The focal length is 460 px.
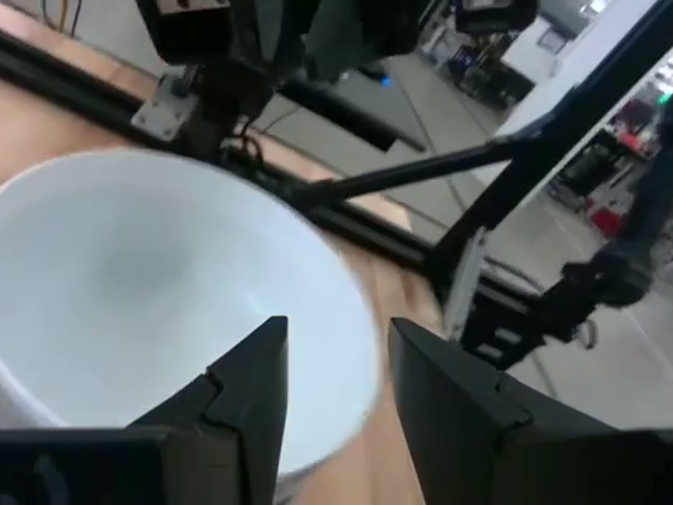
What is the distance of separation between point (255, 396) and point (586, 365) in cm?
308.6

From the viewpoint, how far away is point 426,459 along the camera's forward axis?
0.08 metres

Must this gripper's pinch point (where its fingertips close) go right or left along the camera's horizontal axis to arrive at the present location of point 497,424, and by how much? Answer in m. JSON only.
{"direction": "right", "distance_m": 0.020}

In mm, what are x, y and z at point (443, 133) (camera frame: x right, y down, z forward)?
(855, -957, 3757)

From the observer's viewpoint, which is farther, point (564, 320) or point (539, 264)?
point (539, 264)

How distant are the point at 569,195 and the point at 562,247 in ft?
4.55

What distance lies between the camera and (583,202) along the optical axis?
5130mm

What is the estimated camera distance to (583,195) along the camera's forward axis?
16.820 feet

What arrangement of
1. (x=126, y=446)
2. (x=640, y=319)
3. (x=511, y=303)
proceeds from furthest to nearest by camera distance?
(x=640, y=319) → (x=511, y=303) → (x=126, y=446)

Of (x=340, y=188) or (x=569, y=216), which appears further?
(x=569, y=216)

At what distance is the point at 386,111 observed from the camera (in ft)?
3.04

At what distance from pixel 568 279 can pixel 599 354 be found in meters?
2.62

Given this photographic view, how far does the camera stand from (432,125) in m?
3.76

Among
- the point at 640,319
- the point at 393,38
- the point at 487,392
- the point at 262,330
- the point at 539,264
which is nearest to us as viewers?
the point at 487,392

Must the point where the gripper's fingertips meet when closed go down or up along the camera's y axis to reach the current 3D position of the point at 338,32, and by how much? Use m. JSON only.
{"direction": "up", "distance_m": 0.099}

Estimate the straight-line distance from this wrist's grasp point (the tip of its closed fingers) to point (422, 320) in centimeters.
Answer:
48.3

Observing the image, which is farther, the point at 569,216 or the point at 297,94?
the point at 569,216

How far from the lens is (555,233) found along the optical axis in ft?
14.03

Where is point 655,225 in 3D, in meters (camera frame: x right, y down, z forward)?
(0.489, -0.042, 0.737)

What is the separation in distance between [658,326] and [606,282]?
4118mm

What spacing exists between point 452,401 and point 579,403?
268.5 cm

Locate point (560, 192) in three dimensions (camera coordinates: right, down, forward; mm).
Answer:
(2447, -656, 5206)

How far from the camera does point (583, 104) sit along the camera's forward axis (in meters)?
0.50

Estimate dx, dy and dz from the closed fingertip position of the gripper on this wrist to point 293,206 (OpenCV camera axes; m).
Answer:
(-0.057, -0.078, 0.468)

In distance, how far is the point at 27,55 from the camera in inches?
19.36

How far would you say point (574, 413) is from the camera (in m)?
0.06

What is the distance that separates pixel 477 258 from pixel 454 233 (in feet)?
0.15
